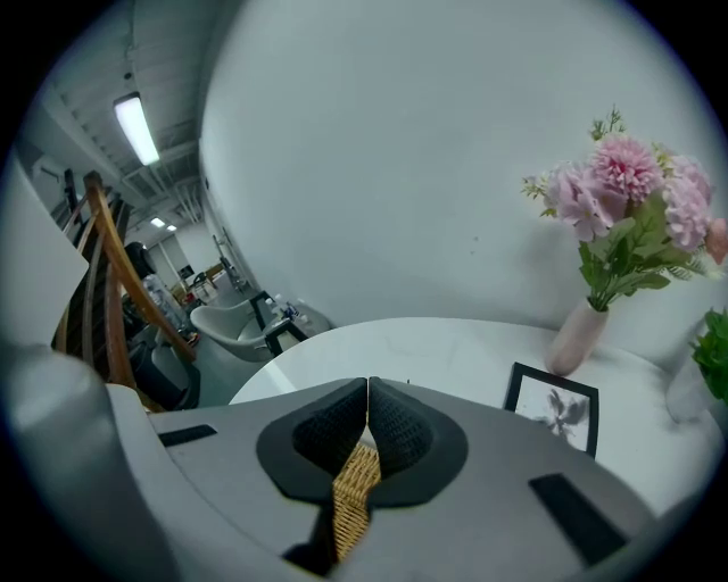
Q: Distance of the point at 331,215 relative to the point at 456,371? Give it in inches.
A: 19.8 in or so.
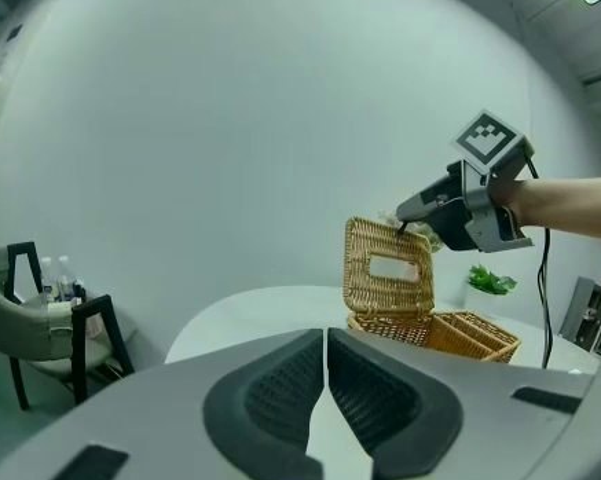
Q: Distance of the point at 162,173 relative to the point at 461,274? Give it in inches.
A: 45.2 in or so.
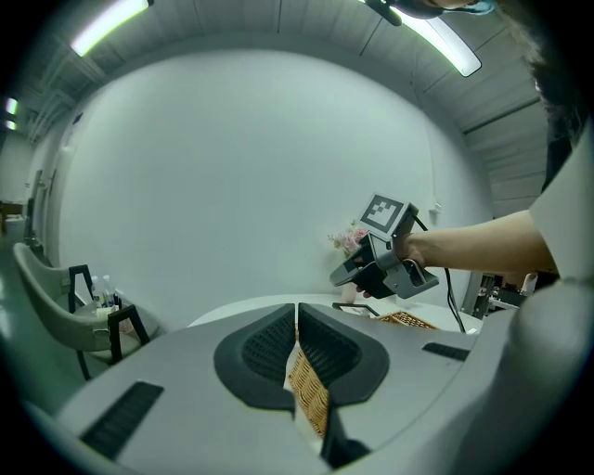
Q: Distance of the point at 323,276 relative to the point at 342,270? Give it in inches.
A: 15.0 in or so.
